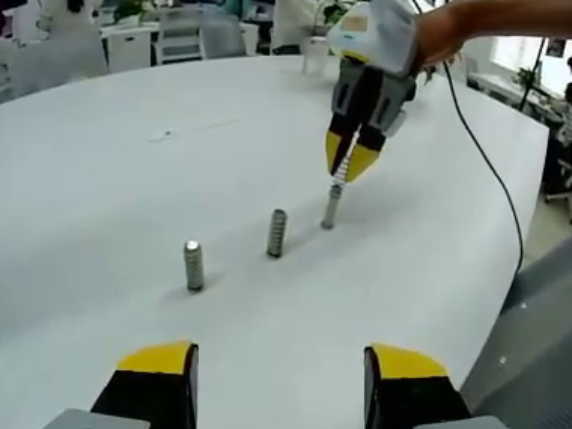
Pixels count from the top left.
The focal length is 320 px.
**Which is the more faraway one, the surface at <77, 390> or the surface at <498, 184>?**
the surface at <498, 184>

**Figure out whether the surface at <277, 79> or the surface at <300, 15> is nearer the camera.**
the surface at <277, 79>

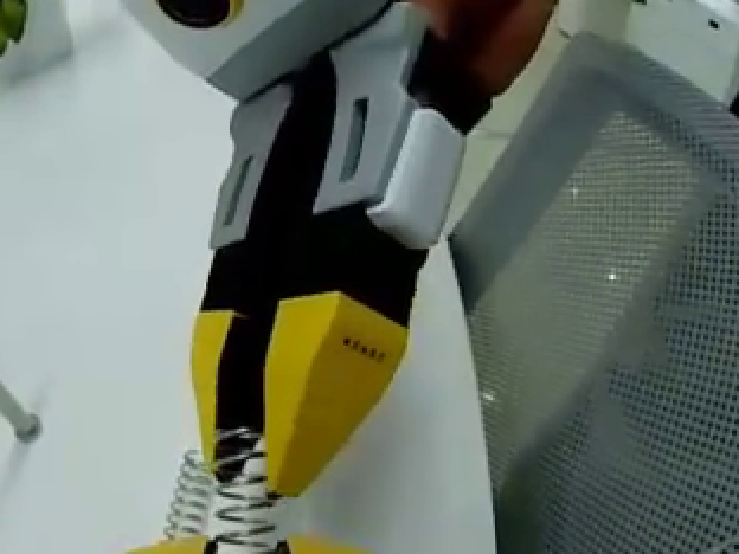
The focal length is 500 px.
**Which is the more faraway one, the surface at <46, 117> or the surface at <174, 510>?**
the surface at <46, 117>

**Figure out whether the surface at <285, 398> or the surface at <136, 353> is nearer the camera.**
the surface at <285, 398>

